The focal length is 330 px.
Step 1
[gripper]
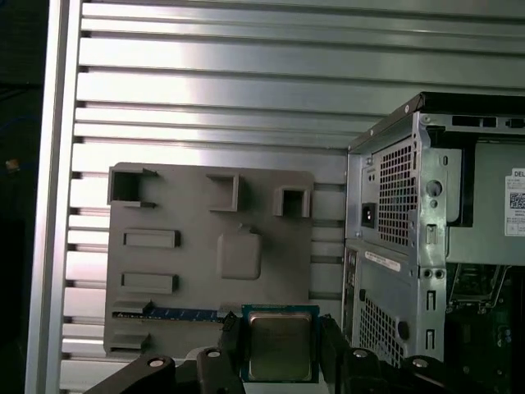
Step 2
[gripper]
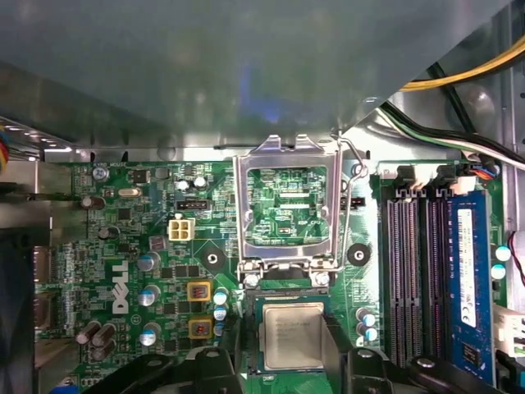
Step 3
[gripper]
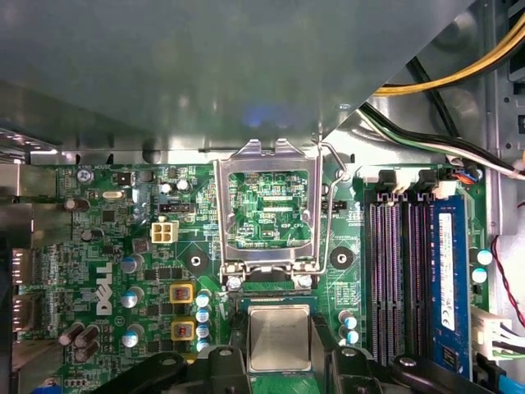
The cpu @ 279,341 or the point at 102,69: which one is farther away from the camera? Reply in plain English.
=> The cpu @ 279,341 is further away.
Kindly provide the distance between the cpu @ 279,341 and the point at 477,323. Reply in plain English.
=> Around 9.6cm.
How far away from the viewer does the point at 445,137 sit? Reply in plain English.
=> Approximately 17.3cm.
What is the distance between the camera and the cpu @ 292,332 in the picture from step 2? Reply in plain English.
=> Somewhere near 15.8cm.
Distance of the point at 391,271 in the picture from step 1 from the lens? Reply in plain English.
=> Close to 22.2cm.
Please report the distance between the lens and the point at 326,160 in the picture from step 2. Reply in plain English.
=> I'd estimate 14.4cm.
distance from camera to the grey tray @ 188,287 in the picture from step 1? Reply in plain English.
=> That's 34.8cm.
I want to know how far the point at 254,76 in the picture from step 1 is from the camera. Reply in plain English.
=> About 36.2cm from the camera.
